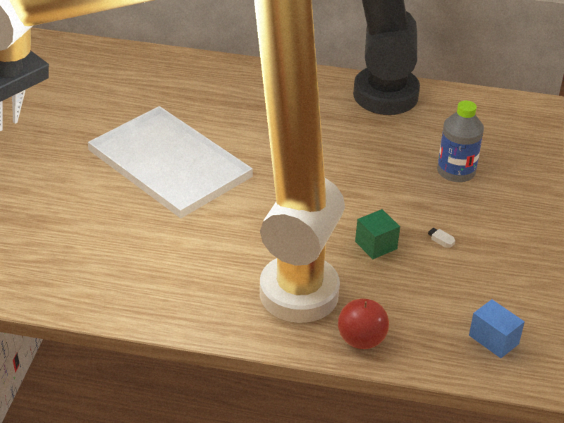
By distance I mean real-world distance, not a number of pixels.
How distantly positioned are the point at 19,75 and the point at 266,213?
44.5 cm

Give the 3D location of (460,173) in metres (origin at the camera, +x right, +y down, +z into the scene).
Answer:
(0.297, -0.064, 1.803)

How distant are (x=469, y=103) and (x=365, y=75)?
28.7 centimetres

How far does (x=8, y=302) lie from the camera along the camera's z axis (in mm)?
1577

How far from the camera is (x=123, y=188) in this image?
1780 mm

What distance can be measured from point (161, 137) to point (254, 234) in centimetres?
29.6

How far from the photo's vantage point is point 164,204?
174.6cm

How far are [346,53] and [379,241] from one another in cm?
69.5

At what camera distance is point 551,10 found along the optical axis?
2087 mm

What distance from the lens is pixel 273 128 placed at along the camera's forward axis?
54.66 inches

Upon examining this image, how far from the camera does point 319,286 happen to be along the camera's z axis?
156.6cm

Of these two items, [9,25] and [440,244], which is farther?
[440,244]

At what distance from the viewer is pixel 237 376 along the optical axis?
263.0cm

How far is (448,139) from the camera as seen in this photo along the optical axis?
177.4 centimetres

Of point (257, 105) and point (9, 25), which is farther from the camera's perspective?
point (257, 105)

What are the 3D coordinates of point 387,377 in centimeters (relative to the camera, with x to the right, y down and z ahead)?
(14.4, 22.7, 148.9)

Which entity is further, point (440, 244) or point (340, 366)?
point (440, 244)
